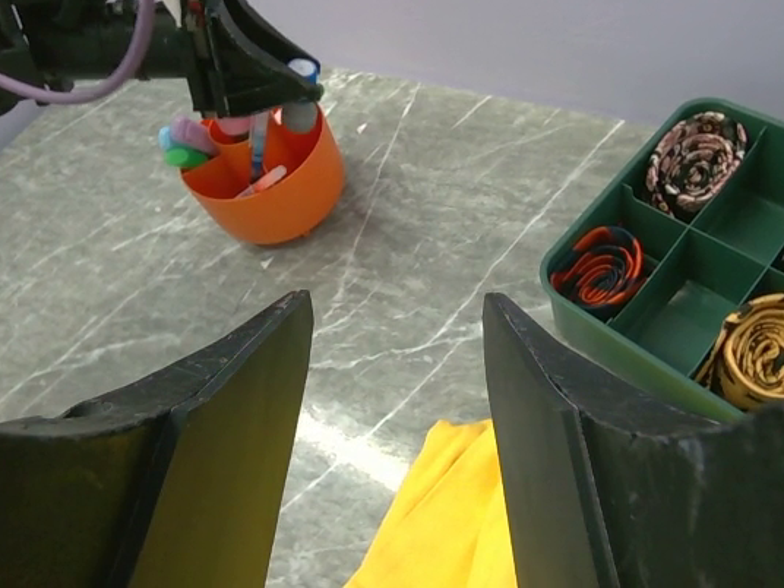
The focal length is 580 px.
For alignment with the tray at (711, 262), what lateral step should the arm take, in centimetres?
23.3 centimetres to the right
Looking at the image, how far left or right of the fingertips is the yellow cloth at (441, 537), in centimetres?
2.3 centimetres to the right
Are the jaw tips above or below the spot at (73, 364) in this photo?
above
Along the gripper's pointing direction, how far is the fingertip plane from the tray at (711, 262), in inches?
about 7.3 inches
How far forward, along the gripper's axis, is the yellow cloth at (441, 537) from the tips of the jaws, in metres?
about 0.010 metres
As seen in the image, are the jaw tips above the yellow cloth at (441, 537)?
yes
